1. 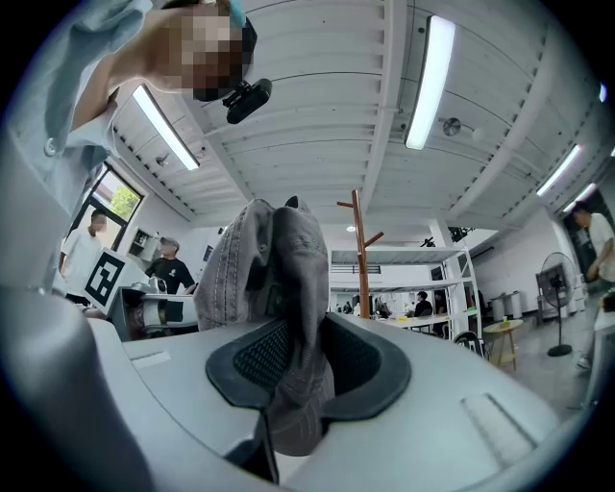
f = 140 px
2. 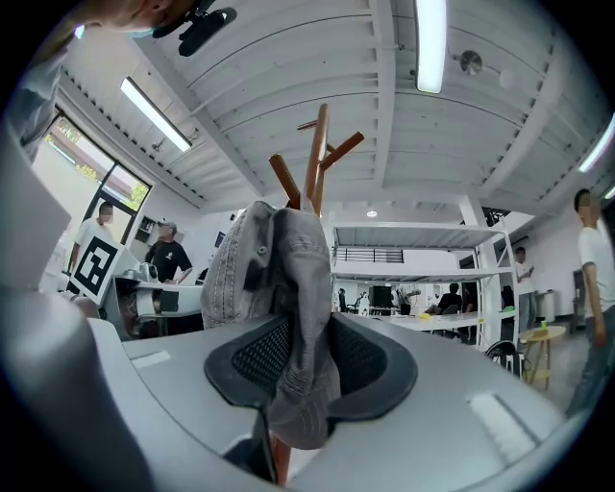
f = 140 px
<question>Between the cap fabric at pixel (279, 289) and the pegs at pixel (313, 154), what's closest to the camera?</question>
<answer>The cap fabric.</answer>
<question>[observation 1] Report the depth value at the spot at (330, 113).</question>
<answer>122 cm.</answer>
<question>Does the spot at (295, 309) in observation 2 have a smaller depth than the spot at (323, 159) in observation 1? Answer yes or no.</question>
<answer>Yes.</answer>
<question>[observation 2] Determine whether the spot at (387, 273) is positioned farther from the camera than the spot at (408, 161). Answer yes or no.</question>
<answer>No.</answer>
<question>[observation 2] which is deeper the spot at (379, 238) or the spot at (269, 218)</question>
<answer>The spot at (379, 238).</answer>
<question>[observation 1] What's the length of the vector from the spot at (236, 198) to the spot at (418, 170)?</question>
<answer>312 cm.</answer>
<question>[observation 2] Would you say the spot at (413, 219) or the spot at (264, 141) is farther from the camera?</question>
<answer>The spot at (413, 219).</answer>
